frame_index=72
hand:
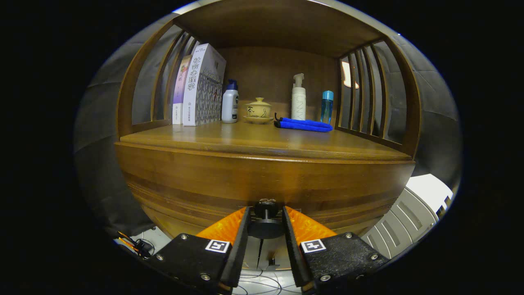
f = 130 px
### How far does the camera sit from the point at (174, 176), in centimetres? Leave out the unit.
12.8

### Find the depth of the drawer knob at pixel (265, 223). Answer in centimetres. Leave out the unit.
10.2

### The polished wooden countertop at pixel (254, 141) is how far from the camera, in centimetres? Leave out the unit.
14.8

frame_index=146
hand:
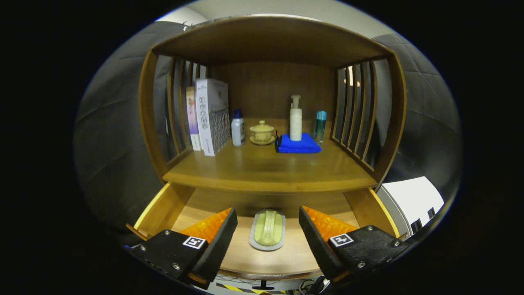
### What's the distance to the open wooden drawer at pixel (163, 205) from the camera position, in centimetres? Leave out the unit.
22.1

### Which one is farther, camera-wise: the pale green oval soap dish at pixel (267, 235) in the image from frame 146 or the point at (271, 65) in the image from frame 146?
point at (271, 65) in the image from frame 146

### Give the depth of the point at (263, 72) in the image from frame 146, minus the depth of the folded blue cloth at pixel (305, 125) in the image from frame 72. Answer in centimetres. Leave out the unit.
13.0

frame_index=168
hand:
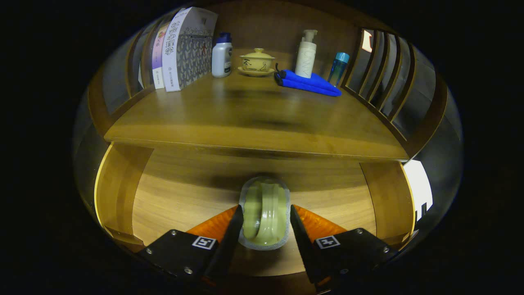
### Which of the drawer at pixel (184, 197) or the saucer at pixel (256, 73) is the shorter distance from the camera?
drawer

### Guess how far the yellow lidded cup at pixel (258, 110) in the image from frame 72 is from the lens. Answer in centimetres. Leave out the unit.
33.1

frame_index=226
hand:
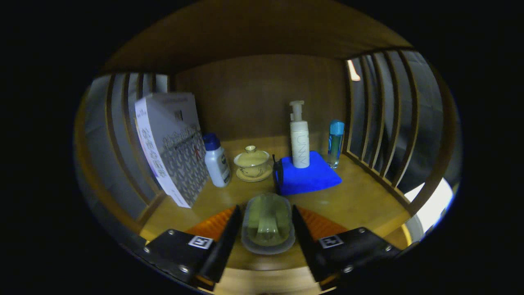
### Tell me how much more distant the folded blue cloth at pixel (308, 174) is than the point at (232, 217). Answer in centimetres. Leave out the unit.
14.8

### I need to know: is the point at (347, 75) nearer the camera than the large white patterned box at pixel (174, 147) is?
no

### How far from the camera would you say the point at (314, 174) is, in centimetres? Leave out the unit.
27.5

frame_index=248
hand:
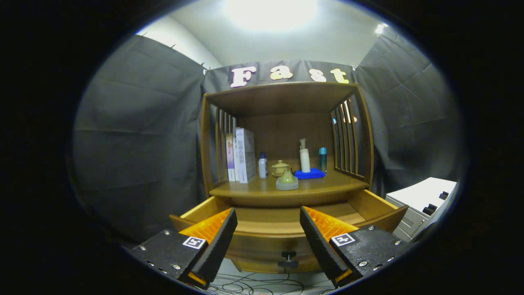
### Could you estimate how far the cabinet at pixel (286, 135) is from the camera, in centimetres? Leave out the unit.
70.3

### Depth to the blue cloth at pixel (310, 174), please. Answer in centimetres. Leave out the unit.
52.8

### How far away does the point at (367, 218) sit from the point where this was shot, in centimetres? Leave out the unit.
25.9

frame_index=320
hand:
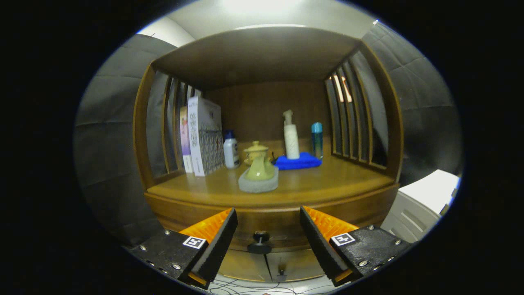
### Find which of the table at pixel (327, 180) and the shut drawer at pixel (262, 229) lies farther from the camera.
table

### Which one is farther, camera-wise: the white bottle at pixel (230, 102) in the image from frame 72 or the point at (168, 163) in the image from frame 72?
white bottle at pixel (230, 102) in the image from frame 72

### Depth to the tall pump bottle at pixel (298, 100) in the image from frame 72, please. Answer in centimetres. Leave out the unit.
35.6

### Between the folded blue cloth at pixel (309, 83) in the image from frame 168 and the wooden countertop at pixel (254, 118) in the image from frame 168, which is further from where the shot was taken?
folded blue cloth

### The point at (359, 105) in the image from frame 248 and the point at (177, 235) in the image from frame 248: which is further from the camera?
point at (359, 105) in the image from frame 248

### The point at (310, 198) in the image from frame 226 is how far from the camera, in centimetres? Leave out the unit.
22.9

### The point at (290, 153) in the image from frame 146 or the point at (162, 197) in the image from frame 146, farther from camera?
point at (290, 153) in the image from frame 146

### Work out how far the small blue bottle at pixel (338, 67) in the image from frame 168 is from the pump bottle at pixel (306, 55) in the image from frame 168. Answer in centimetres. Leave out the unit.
9.1

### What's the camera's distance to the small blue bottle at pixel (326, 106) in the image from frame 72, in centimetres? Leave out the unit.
34.8

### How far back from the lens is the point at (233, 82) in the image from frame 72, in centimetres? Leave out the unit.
30.4

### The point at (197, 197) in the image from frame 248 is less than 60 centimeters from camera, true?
no

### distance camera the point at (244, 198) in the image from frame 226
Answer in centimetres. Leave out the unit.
25.2

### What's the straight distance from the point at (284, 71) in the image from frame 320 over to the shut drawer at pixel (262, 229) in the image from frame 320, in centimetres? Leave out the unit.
50.7

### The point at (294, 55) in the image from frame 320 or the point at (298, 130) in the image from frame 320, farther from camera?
point at (298, 130) in the image from frame 320

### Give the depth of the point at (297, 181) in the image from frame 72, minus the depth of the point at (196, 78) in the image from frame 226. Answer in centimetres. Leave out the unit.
-16.2

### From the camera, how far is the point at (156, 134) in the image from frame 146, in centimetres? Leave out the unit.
22.7

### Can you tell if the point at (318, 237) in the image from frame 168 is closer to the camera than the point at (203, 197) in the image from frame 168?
yes

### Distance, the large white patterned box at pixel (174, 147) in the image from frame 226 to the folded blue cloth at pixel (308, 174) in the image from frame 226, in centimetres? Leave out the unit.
27.6

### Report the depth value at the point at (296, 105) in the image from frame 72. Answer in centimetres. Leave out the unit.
36.2

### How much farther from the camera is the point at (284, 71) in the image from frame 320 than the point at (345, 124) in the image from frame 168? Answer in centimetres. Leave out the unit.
21.8

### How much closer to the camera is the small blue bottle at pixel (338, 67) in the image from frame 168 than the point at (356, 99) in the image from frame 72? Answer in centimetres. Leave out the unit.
8.5

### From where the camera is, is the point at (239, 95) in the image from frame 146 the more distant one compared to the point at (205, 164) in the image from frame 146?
yes

